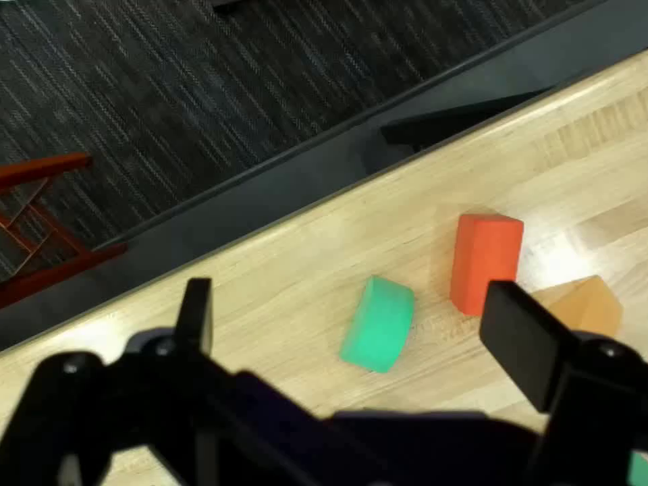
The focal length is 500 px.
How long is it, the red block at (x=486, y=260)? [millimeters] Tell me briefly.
Approximately 80mm.
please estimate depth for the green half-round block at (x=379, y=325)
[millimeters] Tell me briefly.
396mm or so.
